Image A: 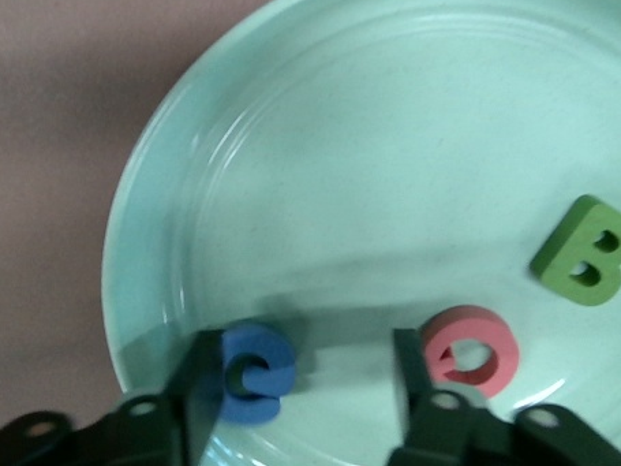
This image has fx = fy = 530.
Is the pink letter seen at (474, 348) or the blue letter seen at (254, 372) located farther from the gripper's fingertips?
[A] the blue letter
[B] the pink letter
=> [B]
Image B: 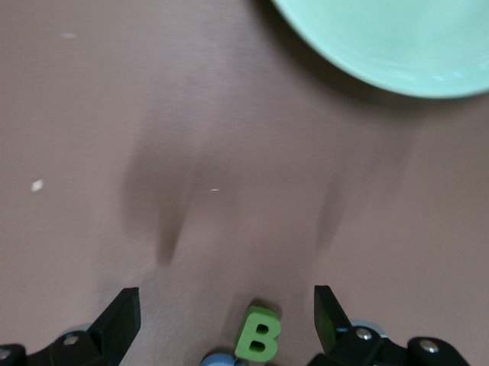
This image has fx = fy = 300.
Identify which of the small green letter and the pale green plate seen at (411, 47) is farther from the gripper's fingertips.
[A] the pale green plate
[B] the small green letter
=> [A]
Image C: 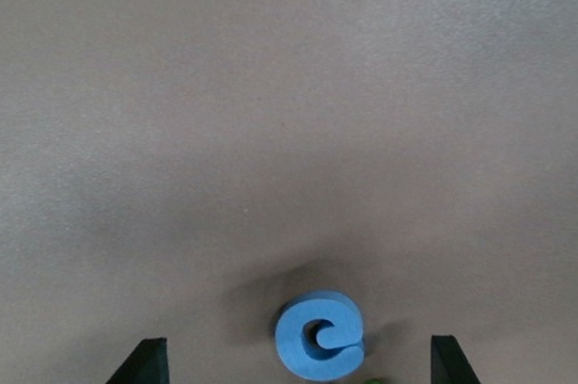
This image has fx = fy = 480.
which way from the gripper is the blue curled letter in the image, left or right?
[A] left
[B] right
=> [B]
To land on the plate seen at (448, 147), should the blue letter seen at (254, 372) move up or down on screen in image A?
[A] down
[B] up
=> [B]
